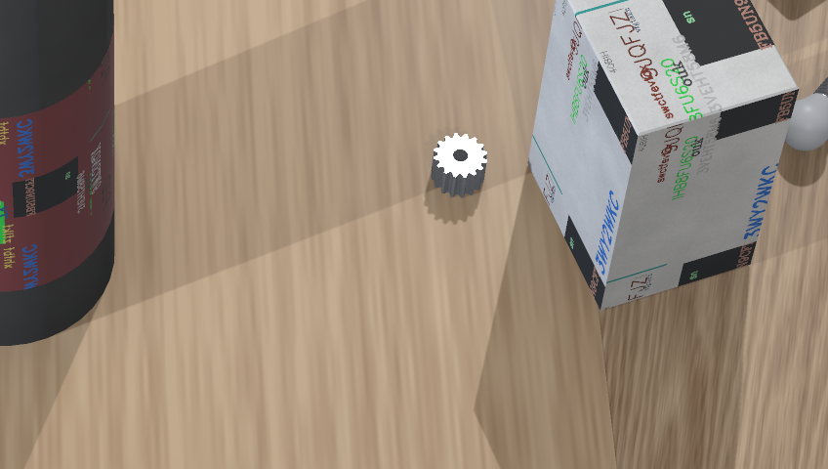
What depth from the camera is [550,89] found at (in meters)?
1.38

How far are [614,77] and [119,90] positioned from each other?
238 millimetres

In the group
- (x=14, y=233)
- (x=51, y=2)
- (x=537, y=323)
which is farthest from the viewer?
(x=537, y=323)

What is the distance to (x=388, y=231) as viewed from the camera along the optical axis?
1.41m

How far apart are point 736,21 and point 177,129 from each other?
247 millimetres

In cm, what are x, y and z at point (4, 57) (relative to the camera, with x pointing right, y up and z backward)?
(-14.2, 6.2, -120.8)

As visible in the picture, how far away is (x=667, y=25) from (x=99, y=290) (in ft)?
0.82

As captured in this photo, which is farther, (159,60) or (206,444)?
(159,60)

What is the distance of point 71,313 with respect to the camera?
1.37 metres

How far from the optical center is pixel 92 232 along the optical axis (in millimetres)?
1334

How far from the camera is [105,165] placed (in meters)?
1.31

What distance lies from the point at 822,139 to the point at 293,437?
259 millimetres

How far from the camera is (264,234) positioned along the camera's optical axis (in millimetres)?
1404

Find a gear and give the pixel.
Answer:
(459,165)

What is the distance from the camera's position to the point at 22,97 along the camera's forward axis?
1.23 meters

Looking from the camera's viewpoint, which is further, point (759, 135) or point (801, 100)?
point (801, 100)

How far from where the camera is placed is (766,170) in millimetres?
1353

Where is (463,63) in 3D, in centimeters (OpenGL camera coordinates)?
(2.1, 7.1, -145.8)
